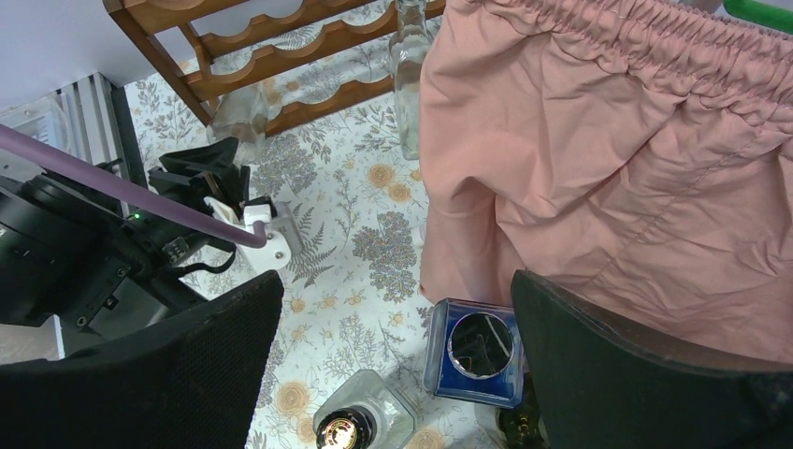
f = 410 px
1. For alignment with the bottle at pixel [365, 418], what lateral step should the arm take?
Left: 2.0 centimeters.
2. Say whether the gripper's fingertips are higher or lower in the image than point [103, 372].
Higher.
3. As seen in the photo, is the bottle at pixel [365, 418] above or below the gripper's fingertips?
Below.
